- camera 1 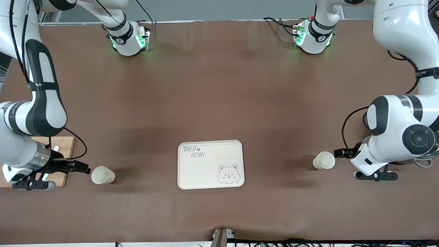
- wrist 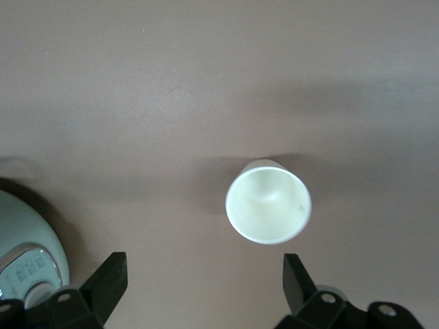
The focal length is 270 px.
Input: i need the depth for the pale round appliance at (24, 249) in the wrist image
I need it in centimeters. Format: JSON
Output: {"answer_cm": 30.1}
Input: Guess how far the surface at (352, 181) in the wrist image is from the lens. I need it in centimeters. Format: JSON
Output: {"answer_cm": 31.9}
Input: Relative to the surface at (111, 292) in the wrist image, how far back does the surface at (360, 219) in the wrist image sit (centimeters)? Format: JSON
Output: {"answer_cm": 19.8}
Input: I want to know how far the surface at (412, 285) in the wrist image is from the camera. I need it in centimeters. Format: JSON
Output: {"answer_cm": 34.3}
